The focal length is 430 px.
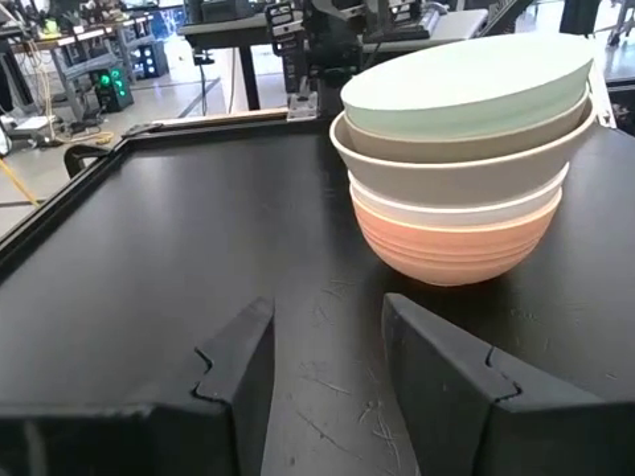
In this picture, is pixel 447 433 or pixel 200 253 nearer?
pixel 447 433

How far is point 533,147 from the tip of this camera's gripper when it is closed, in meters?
0.19

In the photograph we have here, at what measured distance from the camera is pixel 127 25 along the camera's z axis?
16.488 feet

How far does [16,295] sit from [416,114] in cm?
39.6

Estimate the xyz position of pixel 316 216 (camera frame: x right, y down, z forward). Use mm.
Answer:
(-2, -24, 466)

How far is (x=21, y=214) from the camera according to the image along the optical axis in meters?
2.69

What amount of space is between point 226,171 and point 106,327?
0.32 metres

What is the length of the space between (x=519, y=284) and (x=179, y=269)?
29.8 centimetres

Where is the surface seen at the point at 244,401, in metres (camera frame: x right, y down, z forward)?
(-0.012, 0.025, 0.066)

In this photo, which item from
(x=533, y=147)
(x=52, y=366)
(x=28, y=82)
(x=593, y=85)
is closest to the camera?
(x=533, y=147)

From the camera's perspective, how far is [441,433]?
76mm

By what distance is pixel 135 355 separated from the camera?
0.31m

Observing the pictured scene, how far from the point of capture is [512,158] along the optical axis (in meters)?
0.24

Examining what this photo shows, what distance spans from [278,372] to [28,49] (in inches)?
194.44

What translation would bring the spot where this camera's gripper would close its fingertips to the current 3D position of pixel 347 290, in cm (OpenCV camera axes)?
(2.0, 2.3, 24.6)

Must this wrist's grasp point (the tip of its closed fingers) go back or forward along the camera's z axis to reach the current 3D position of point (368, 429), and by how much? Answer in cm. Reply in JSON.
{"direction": "forward", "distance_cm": 13.8}

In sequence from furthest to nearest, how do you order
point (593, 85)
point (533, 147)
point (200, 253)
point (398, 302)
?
point (593, 85), point (200, 253), point (533, 147), point (398, 302)

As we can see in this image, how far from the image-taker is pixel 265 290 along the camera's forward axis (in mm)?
365

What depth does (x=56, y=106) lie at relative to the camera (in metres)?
4.63

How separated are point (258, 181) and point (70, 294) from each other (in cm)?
26.7

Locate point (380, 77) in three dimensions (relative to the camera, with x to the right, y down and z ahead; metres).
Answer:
(0.048, -0.125, 0.337)

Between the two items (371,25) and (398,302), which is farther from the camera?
(371,25)

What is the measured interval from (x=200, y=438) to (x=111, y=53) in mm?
5761

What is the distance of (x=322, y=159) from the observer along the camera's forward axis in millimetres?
603

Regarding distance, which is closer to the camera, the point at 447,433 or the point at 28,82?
the point at 447,433

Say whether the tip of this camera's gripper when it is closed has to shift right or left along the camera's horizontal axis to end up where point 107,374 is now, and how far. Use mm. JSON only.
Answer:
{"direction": "left", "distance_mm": 156}

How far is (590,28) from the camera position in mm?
664
